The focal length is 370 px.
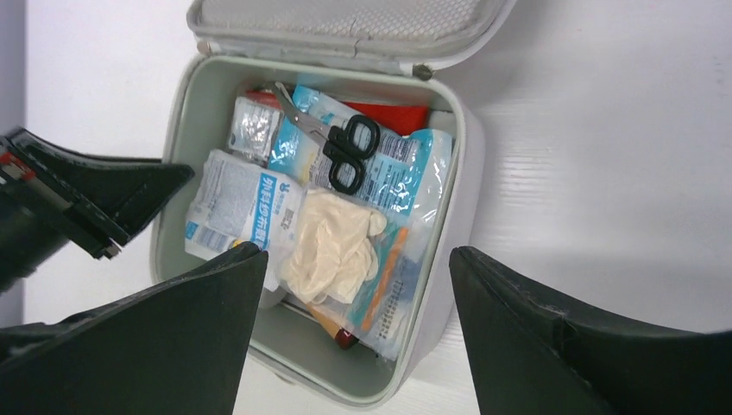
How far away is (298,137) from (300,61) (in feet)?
0.22

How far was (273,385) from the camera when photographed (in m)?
0.39

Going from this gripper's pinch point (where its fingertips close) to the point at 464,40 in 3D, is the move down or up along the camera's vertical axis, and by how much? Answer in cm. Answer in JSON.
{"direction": "up", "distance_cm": 11.1}

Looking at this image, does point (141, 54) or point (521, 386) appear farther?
point (141, 54)

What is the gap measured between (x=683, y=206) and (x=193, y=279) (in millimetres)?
281

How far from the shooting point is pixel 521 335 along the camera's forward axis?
0.278 ft

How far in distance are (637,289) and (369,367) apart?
0.626 ft

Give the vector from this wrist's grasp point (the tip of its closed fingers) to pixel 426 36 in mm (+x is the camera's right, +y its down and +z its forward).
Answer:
(40, -117, 67)

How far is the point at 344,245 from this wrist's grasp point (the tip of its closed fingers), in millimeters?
140

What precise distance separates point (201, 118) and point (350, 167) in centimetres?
14.6

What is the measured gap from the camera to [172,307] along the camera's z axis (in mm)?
83

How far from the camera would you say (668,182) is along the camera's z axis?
0.23 m

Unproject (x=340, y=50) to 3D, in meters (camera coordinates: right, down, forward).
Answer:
(-0.015, -0.101, 0.243)

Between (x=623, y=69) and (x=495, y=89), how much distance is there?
3.20 inches

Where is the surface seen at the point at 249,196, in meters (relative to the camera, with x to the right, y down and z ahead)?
(-0.102, -0.008, 0.334)

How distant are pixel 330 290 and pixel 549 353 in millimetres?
228

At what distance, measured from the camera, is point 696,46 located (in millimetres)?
228

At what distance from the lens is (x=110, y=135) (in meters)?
0.52

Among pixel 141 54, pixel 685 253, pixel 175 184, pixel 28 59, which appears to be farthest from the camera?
pixel 28 59

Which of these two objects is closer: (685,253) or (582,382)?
(582,382)

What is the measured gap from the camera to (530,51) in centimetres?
27.1

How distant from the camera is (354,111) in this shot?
0.29 meters

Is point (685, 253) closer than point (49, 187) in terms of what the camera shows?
Yes

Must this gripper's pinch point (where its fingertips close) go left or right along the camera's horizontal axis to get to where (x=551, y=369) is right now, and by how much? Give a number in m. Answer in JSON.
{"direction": "right", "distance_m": 0.039}

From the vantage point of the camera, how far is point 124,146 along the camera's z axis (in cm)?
50.1

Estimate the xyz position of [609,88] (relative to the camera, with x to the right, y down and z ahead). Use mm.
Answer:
(167, -79, 249)

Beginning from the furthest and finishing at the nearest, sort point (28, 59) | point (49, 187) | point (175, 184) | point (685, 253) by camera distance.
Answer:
point (28, 59) → point (175, 184) → point (49, 187) → point (685, 253)
